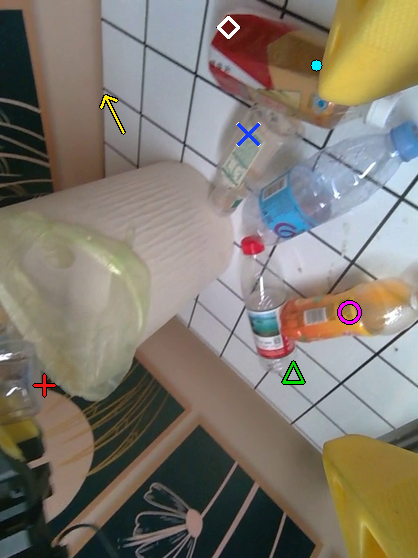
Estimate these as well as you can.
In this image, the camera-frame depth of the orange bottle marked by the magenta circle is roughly 394 millimeters.
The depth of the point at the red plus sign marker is 732 millimeters.
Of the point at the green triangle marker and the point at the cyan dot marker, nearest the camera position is the point at the cyan dot marker.
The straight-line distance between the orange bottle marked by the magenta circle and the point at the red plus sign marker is 646 millimeters.
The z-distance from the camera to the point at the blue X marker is 370 millimeters.
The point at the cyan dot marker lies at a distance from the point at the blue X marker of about 97 millimeters.
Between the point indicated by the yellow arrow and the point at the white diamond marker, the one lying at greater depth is the point indicated by the yellow arrow.
